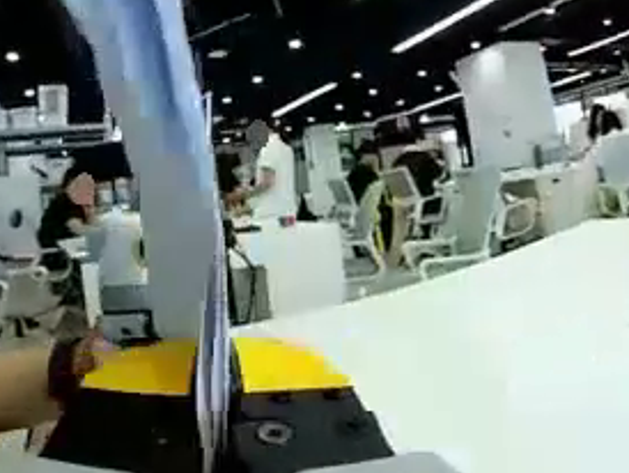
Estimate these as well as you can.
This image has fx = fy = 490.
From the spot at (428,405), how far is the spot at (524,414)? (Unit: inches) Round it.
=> Approx. 3 inches.
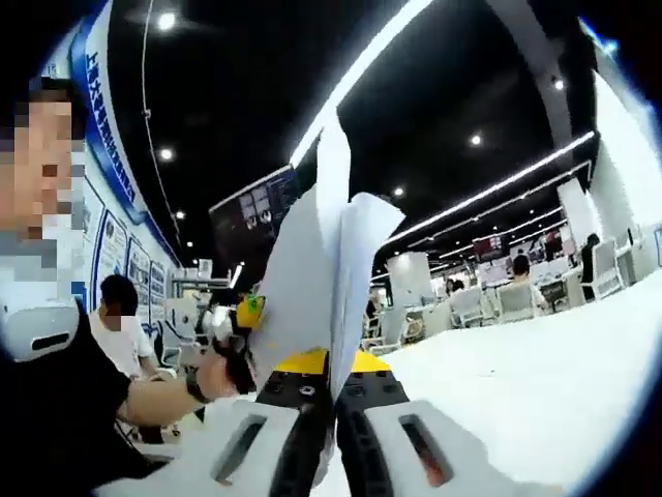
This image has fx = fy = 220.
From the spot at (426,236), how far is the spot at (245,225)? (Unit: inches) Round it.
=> Approx. 205 inches.
